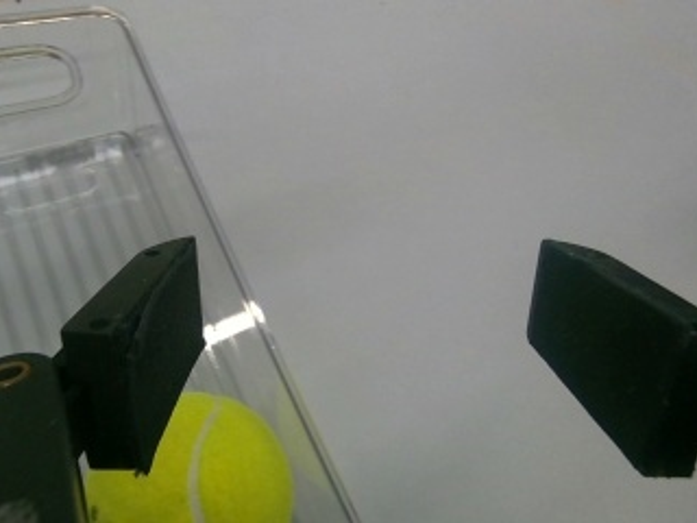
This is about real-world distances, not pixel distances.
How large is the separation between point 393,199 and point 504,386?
0.12 meters

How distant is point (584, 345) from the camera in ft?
0.30

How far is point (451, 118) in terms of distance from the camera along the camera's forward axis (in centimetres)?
31.6

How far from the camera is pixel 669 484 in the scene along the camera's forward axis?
0.26 m

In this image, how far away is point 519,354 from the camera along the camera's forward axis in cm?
25.9

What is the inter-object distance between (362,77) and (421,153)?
6.5 cm

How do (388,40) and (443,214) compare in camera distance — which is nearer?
(443,214)

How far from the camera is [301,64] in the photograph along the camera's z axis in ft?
0.97

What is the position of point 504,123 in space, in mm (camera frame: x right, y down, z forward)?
(106, -95, 329)

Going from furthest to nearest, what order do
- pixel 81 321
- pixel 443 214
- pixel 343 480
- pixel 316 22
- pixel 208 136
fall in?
pixel 316 22, pixel 443 214, pixel 208 136, pixel 343 480, pixel 81 321

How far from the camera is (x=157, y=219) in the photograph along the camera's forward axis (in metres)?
0.23

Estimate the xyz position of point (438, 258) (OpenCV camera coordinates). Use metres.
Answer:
(0.050, -0.002, 0.268)

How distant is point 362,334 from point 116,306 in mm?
173

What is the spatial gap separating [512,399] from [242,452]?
150mm

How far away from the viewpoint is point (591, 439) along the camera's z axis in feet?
0.82

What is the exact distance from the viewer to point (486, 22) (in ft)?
1.21

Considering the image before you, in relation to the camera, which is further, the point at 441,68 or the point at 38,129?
the point at 441,68
